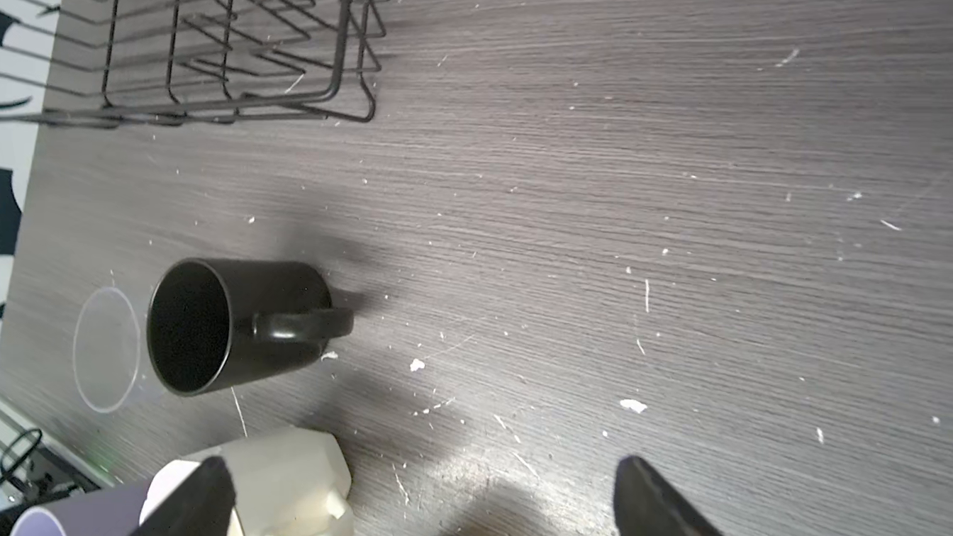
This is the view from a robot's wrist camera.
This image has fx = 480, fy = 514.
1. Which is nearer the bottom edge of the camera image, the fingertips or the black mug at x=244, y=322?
the fingertips
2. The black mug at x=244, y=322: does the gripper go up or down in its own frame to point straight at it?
down
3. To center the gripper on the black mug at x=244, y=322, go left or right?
left
